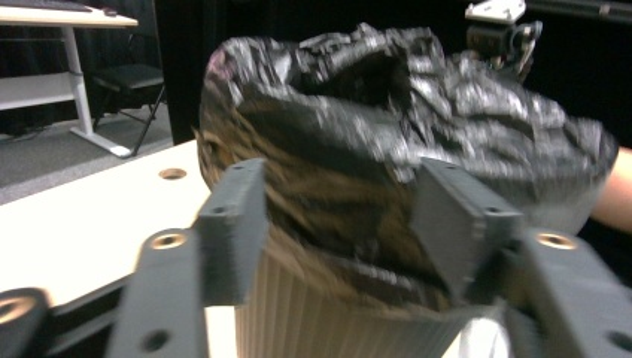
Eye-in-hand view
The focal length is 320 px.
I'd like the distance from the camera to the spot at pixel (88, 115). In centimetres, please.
Roughly 190.7 centimetres
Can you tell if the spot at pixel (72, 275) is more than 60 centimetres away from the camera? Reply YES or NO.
NO
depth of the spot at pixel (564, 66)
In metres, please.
Roughly 0.884 metres
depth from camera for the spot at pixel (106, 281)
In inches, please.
Roughly 14.4 inches
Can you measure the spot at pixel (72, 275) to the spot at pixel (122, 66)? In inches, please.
Roughly 79.4 inches
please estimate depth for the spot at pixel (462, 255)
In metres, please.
Roughly 0.077 metres
